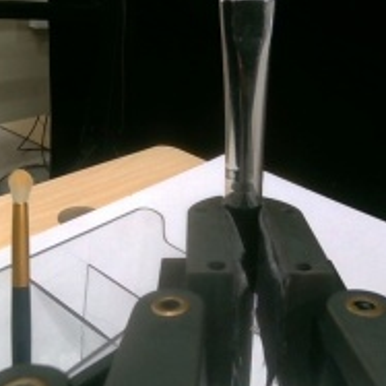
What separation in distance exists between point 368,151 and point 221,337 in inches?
44.52

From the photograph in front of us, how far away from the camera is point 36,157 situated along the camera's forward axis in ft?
6.719

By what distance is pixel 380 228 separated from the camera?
0.525 meters

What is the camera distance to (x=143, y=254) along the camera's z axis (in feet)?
0.855

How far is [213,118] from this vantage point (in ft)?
4.413

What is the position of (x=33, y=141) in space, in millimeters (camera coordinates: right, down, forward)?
(-739, -239, 2091)

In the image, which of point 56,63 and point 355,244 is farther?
point 56,63

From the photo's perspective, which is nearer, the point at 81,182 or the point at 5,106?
the point at 81,182

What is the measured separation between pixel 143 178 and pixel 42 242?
0.217 meters

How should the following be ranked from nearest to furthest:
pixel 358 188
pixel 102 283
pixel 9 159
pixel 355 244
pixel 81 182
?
1. pixel 102 283
2. pixel 355 244
3. pixel 81 182
4. pixel 358 188
5. pixel 9 159

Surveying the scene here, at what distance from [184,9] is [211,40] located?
0.128 m

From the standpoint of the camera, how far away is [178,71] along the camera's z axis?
136.9 centimetres

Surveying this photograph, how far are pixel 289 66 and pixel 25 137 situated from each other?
1358 mm

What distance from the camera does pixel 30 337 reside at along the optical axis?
7.28 inches

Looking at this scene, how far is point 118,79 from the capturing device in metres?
1.493

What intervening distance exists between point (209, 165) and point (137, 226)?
350 millimetres

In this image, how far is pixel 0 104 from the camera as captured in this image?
1674mm

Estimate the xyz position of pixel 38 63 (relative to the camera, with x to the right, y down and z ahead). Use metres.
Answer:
(-0.596, -0.501, 1.740)

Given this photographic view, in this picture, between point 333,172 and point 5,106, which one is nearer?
point 333,172

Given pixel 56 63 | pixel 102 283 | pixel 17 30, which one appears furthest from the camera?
pixel 17 30

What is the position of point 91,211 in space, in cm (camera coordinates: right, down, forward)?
(-10.7, 2.0, 47.7)

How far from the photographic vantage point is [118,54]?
1.445m

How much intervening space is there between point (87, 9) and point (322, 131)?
74.3 centimetres
